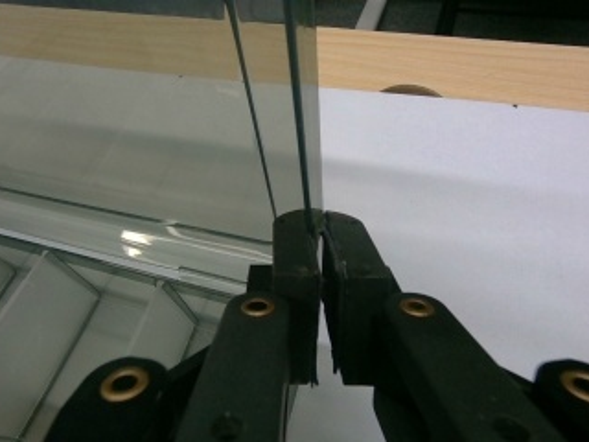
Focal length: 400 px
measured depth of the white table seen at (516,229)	18 centimetres
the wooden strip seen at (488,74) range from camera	27 centimetres
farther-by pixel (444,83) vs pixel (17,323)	14 centimetres
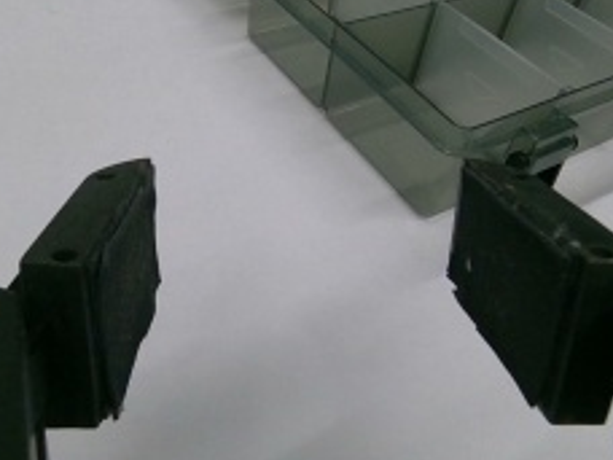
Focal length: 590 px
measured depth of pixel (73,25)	25 centimetres
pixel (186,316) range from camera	17 centimetres
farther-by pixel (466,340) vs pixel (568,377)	9 centimetres
